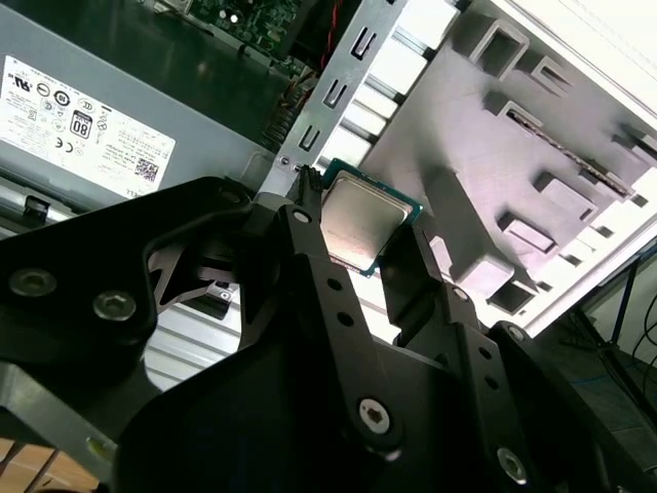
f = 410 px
- Guess how far the surface at x=260, y=394 is from the lens. I need it in mm. Roughly is fine.
= 68
- please estimate depth for the surface at x=258, y=438
I need it in mm. Roughly is fine.
= 61
- closer to camera: the surface at x=605, y=325 or the surface at x=122, y=262?
= surface at x=122, y=262
- Estimate the real-world distance between the surface at x=538, y=38 and the surface at x=636, y=409. I need it in mm. Roughly is fine.
= 1186
- Please report the distance between the lens and the surface at x=538, y=38. I need it in mm. Roughly is fine.
= 300
- How far is the surface at x=587, y=220 from where the picture was taken? I need it in mm. Roughly is fine.
= 375
- How far do you reckon the surface at x=605, y=325 is from the surface at x=258, y=438? I need it in mm. Roughly is fine.
= 1647
